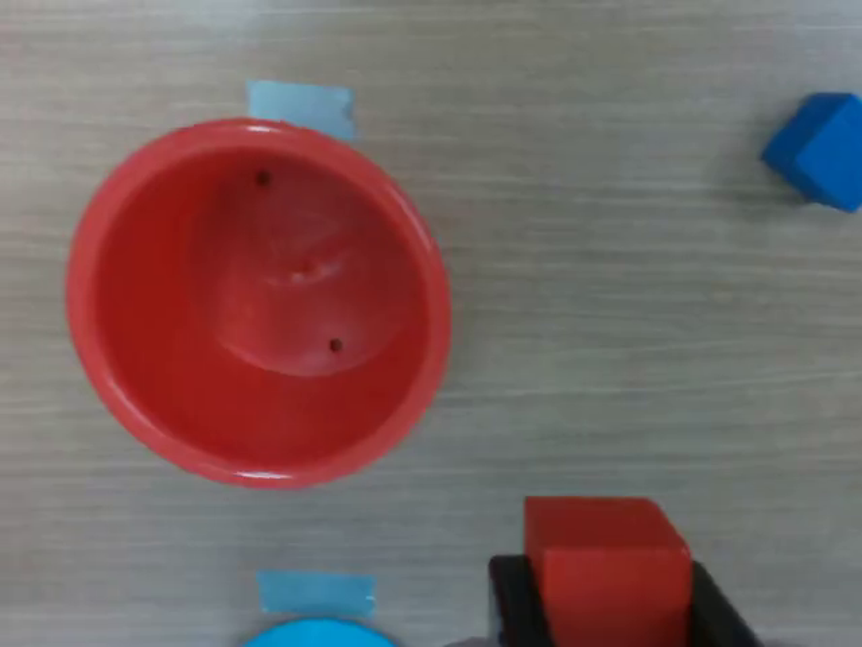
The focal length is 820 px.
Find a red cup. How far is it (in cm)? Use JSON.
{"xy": [259, 293], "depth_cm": 27.5}
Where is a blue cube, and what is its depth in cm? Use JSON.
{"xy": [815, 151], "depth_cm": 24.2}
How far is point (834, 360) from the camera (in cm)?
28.8
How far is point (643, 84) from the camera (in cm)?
26.2
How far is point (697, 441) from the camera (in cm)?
29.7
